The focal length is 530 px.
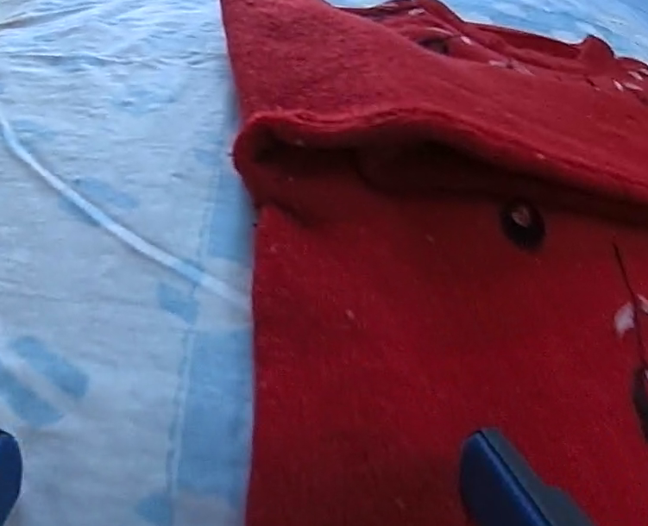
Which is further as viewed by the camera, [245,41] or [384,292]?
[245,41]

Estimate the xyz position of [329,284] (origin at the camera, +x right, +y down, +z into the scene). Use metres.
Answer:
(0.001, 0.006, 0.145)

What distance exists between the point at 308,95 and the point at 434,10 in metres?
0.199

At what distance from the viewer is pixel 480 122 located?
0.180m

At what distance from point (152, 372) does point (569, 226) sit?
0.156 m

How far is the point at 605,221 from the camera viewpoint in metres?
0.194

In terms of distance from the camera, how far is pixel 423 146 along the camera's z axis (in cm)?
17.7

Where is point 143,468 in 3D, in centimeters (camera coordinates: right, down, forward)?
(-4.0, 4.8, 11.0)

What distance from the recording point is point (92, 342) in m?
0.129

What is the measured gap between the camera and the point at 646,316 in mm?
162

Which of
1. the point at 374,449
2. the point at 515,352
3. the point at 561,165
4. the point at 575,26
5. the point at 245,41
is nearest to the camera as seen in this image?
the point at 374,449

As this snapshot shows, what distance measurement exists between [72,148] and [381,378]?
5.77 inches

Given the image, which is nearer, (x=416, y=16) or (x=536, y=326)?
(x=536, y=326)

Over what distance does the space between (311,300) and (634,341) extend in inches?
4.32

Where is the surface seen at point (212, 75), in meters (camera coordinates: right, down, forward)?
(-0.052, -0.092, 0.242)

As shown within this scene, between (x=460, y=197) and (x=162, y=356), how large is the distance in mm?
115

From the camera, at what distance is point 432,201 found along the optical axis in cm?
17.9

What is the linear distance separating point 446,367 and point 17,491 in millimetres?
109

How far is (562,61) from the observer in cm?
32.0

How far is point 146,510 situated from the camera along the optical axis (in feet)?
0.340

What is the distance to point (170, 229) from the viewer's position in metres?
0.163

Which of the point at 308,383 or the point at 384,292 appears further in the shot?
the point at 384,292

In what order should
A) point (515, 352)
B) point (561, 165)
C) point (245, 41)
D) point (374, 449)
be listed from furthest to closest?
point (245, 41) → point (561, 165) → point (515, 352) → point (374, 449)
